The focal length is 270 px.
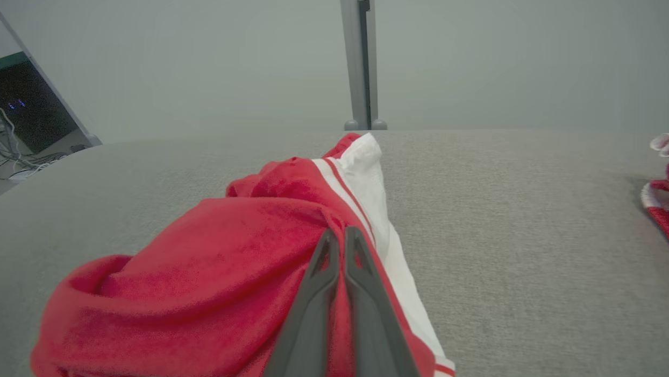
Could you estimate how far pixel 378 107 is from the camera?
688mm

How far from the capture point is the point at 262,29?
2.091 feet

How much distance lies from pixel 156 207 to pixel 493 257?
0.324 metres

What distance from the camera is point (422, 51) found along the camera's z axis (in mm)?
586

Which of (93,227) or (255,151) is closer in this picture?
(93,227)

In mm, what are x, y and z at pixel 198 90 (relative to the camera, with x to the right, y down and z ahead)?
(-386, -276, 776)

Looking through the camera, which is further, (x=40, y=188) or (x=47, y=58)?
(x=47, y=58)

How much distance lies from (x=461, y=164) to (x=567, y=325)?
17.6 centimetres

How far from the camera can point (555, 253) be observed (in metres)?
0.179

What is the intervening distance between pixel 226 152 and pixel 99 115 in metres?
0.872

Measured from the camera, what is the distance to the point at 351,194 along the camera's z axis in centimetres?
12.9

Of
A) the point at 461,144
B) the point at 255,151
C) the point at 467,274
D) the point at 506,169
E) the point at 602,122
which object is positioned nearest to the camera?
the point at 467,274

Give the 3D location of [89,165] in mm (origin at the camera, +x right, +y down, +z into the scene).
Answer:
(-398, -38, 427)

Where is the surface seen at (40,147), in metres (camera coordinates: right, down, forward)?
(-1.975, -0.278, 1.734)

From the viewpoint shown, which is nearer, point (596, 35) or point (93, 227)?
point (93, 227)

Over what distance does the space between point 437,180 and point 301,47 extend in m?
0.528

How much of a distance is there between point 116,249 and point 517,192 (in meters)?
0.372

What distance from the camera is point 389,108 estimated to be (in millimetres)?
683

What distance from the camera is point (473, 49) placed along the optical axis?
55.9 centimetres

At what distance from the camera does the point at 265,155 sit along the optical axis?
14.01 inches

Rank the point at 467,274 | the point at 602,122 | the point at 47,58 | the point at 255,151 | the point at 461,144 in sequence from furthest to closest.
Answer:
the point at 47,58 → the point at 602,122 → the point at 255,151 → the point at 461,144 → the point at 467,274

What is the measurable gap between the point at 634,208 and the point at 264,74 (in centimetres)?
72.3

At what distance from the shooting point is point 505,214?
215mm
